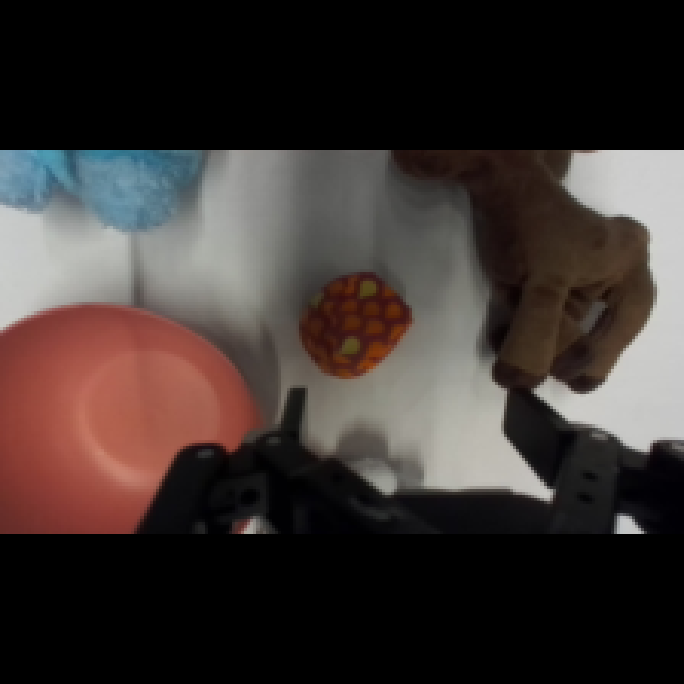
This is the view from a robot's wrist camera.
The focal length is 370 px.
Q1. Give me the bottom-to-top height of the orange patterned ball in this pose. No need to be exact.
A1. As it sits, the orange patterned ball is 5 cm tall.

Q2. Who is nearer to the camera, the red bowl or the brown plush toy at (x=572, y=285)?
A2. Weighing the red bowl against the brown plush toy at (x=572, y=285) for camera distance, the nearer is the brown plush toy.

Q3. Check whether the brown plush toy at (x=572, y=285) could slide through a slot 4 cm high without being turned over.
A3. no

